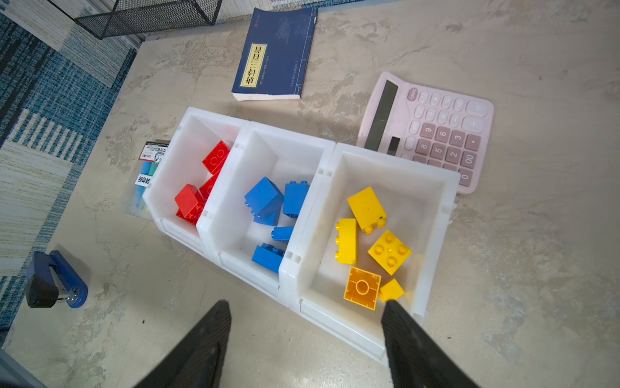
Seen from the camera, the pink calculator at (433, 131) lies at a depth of 11 inches.
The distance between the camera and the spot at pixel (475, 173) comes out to 10 inches.
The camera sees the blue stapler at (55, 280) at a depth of 15 inches.
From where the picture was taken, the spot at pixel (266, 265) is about 11 inches away.
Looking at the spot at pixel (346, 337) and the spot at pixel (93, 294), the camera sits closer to the spot at pixel (346, 337).
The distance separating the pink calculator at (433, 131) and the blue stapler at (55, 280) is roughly 26 inches.
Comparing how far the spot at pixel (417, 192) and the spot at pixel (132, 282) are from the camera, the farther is the spot at pixel (132, 282).
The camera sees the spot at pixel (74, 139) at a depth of 21 inches.
